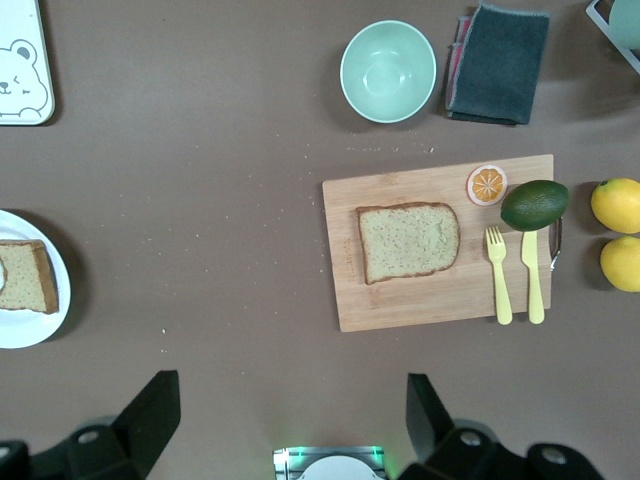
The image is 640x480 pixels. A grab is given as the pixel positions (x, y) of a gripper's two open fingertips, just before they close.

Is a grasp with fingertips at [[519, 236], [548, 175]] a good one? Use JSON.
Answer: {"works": true}

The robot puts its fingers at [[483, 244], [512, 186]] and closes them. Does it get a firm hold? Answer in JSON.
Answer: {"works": false, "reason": "slips"}

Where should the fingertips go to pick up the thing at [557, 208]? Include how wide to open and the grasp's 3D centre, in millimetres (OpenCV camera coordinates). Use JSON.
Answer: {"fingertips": [[517, 235], [544, 173]], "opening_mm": 90, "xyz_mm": [284, -50, 524]}

